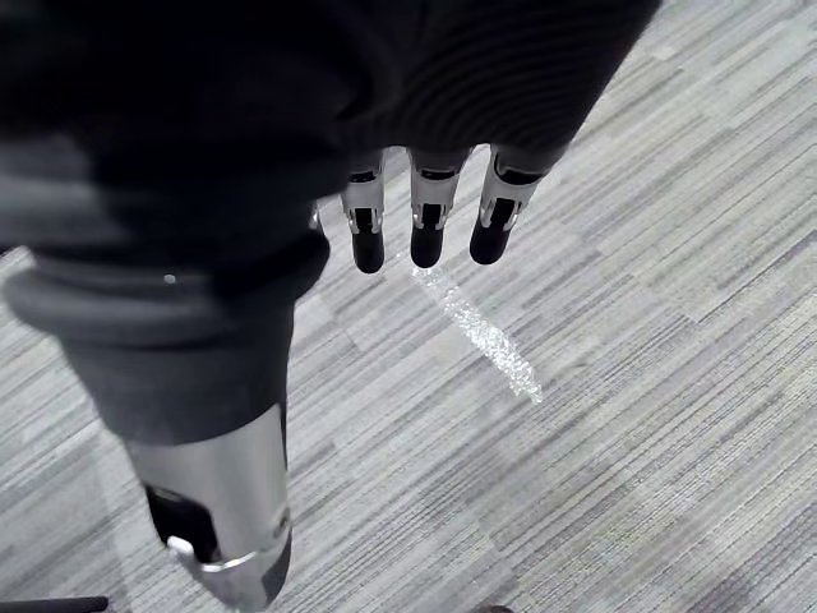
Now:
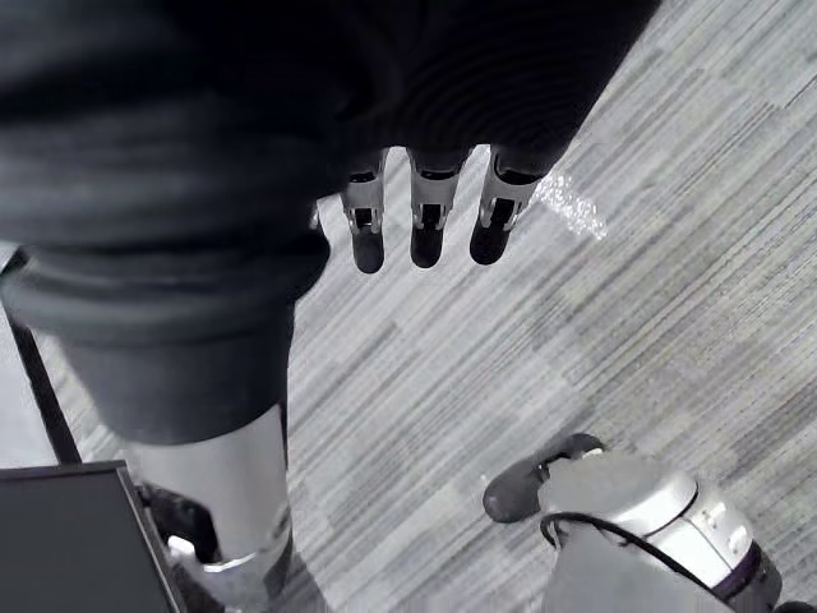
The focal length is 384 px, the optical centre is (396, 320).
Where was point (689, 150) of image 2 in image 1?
[617, 341]
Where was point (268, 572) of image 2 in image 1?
on the gripper
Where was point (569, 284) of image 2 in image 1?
[506, 440]
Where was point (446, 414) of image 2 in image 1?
[366, 560]
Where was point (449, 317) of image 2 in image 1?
[389, 450]
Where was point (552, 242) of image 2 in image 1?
[493, 396]
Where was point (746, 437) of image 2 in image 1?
out of view
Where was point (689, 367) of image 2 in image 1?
[609, 551]
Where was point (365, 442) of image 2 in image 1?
hidden
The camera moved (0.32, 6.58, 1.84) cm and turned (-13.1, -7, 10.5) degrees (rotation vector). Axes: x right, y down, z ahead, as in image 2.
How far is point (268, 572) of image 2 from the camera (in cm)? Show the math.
In image 1: it moves with the camera, so can't triangulate
Estimated depth ~ 9.2 cm
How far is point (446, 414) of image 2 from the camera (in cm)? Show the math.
In image 1: (366, 560)
Lens distortion: small
Without the rotation = (366, 560) rotated by (13.1, 7, -10.5) degrees = (446, 450)
Shift in y = 450 - 414 = 36 px
Pixels from centre = 450 - 320 = 130 px
Depth = (focal length * move down - pixels from centre * move ahead) / shift = (384 * 6.58 - 130 * 1.84) / 36 = (2526.72 - 239.2) / 36 = 2287.52 / 36 = 63.5 cm
